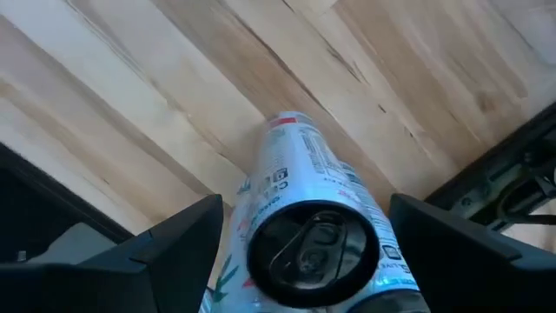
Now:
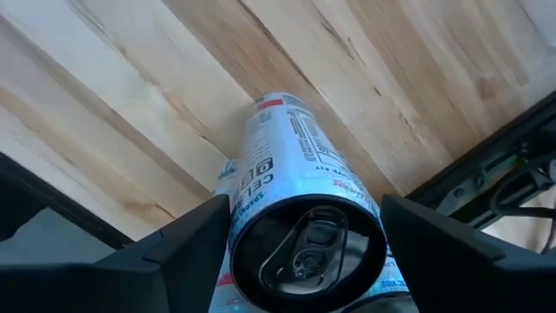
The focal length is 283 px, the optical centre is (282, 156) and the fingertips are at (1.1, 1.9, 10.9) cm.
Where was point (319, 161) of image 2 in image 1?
[327, 174]
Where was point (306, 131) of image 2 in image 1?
[316, 148]
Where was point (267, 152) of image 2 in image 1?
[282, 163]
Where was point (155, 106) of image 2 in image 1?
[181, 130]
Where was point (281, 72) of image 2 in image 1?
[292, 94]
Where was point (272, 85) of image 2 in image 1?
[283, 105]
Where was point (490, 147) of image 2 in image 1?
[495, 157]
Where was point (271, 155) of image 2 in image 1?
[286, 166]
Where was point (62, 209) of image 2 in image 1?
[95, 223]
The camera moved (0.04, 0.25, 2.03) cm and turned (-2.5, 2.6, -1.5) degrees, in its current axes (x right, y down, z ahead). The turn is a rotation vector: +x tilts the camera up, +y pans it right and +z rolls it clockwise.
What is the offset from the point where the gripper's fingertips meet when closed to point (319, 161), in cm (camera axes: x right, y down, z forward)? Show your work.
Same point in image 1: (327, 174)
Lens distortion: small
Without the rotation = (327, 174) rotated by (2.5, -2.6, 1.5) degrees = (314, 163)
Shift in x = 314 - 319 = -5 px, too small to triangulate
Depth by eye ~ 10.8 cm
Right of the camera = (x - centre x) * depth / focal length = (319 - 282) * 10.8 / 283 = 1.4 cm
Down from the camera = (y - centre y) * depth / focal length = (161 - 156) * 10.8 / 283 = 0.2 cm
From the fingertips = (right, down, depth) - fingertips = (1.4, 0.2, 10.8) - (1.1, 1.9, 10.9) = (0.3, -1.7, -0.1) cm
If I closed now, would that point be between the fingertips? maybe
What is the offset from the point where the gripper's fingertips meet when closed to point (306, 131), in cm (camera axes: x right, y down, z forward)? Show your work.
Same point in image 1: (316, 148)
Lens distortion: small
Without the rotation = (316, 148) rotated by (2.5, -2.6, 1.5) degrees = (303, 136)
Shift in y = 136 - 131 = 5 px, too small to triangulate
Depth by eye ~ 13.9 cm
Right of the camera = (x - centre x) * depth / focal length = (306 - 282) * 13.9 / 283 = 1.2 cm
Down from the camera = (y - centre y) * depth / focal length = (131 - 156) * 13.9 / 283 = -1.2 cm
From the fingertips = (right, down, depth) - fingertips = (1.2, -1.2, 13.9) - (1.1, 1.9, 10.9) = (0.1, -3.1, 3.0) cm
If I closed now, would that point be between the fingertips? no
